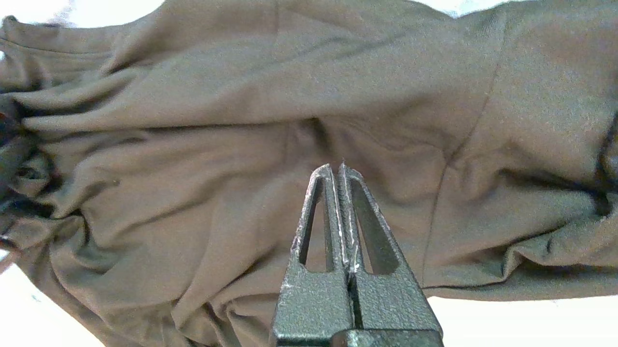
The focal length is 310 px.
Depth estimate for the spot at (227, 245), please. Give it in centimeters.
23.1 cm
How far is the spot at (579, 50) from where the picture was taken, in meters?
0.136 m
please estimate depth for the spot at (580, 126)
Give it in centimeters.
14.1 cm
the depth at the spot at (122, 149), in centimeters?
23.3 cm
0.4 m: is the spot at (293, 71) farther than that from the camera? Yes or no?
no
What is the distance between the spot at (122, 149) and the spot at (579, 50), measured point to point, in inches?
11.0 in
